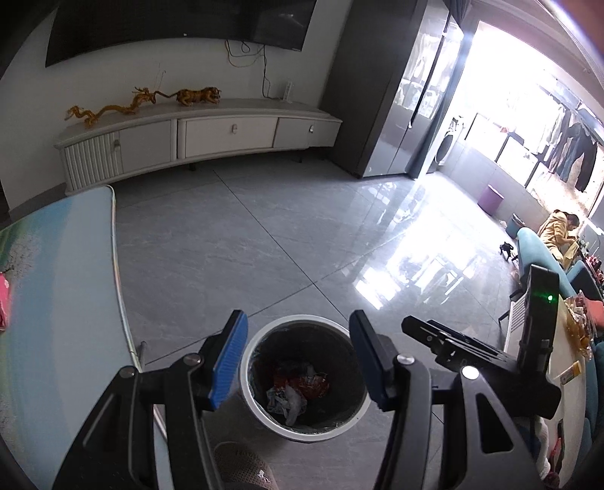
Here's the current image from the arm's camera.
Prompt: the camera and the surface at (238, 102) less than 2 m apart? Write 1 for yes and 0 for no.
Response: 1

Prompt: the camera and the surface at (336, 177) less than 3 m apart? Write 1 for yes and 0 for no.
Response: 1

Prompt: the camera and the surface at (435, 427) less than 0.22 m apart? Write 1 for yes and 0 for no.
Response: 0

Prompt: the camera and the surface at (268, 149) less than 0.86 m apart? Write 1 for yes and 0 for no.
Response: 0

